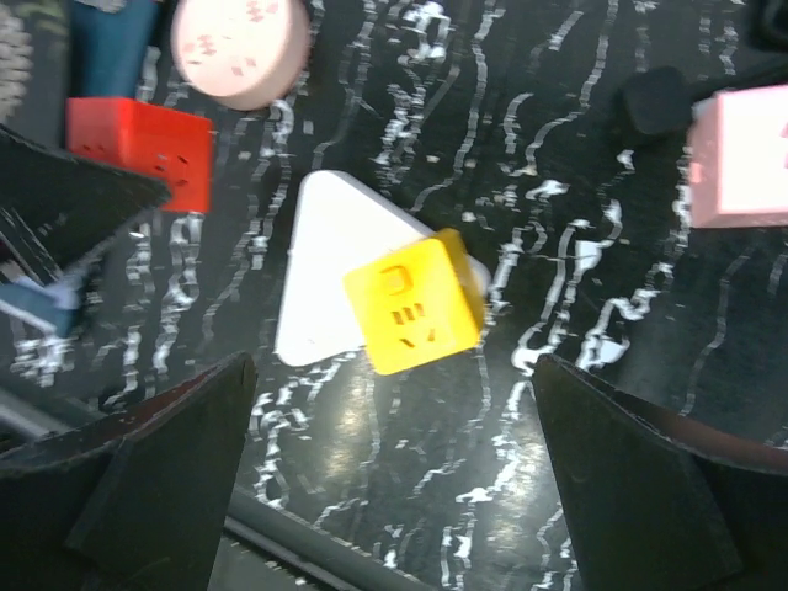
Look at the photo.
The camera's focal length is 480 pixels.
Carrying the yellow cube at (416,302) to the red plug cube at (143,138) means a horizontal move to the left in the frame.
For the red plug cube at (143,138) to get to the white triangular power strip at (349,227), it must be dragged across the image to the right.
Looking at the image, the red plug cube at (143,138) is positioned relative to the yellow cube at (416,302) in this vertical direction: up.
